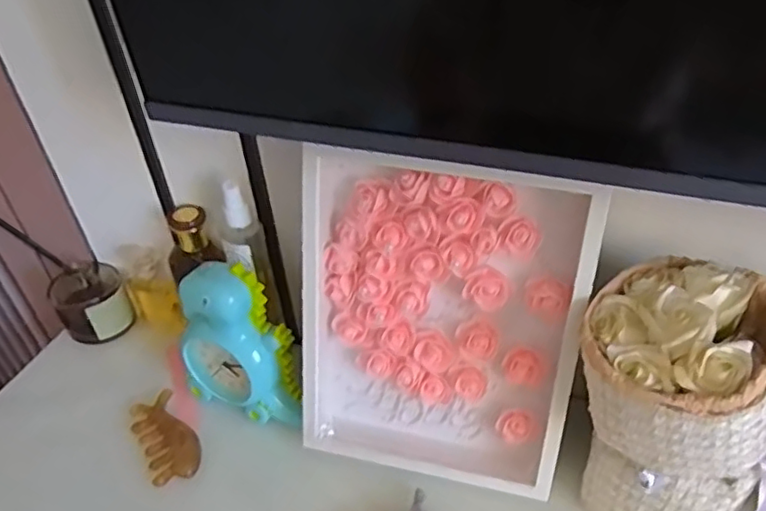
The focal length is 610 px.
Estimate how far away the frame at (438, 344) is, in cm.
49.8
